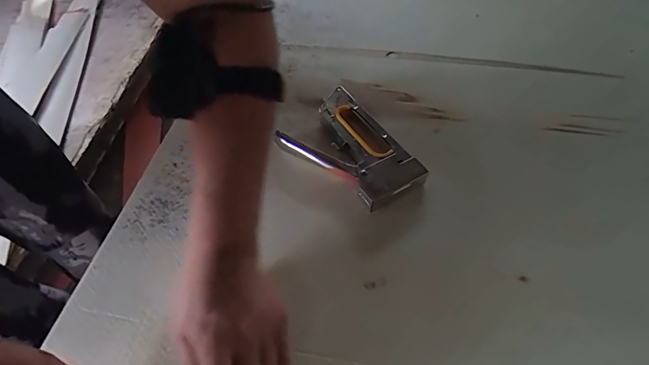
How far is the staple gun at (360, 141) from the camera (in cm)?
43.9
